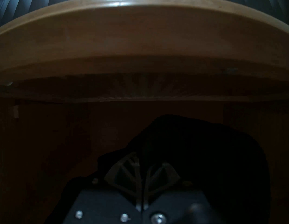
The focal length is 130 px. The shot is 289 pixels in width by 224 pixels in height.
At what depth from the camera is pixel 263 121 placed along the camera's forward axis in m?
0.206

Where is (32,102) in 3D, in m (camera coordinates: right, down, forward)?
(-0.150, -0.013, 0.157)

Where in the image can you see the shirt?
(208,152)

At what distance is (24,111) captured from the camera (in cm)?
14.2

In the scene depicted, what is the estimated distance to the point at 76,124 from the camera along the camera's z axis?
272 mm

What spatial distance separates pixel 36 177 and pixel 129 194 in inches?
6.70

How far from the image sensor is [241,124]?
10.69 inches

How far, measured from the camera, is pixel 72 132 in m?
0.257

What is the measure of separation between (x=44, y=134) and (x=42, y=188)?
8.0 cm

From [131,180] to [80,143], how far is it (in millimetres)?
236

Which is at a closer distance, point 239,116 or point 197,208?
point 197,208

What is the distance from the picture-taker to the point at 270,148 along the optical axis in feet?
0.605

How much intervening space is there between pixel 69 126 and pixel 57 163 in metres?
0.076

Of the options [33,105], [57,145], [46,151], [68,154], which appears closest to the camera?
[33,105]

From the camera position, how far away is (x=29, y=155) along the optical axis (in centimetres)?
14.6

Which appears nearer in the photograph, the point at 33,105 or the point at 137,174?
the point at 137,174

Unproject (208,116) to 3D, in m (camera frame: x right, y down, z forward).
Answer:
(0.165, 0.010, 0.331)

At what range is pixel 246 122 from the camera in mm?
257
